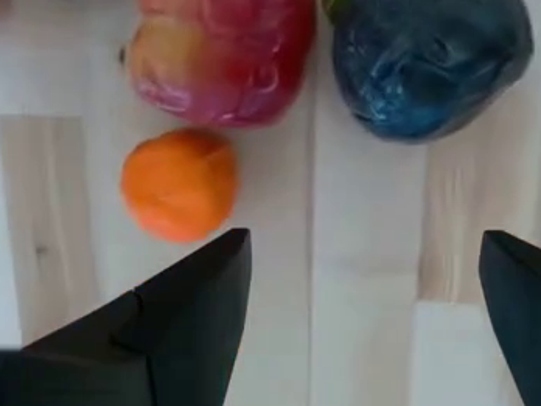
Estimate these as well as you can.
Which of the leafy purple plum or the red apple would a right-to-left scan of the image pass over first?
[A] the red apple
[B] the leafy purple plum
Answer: B
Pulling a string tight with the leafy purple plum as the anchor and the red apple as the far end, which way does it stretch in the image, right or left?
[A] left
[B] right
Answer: A
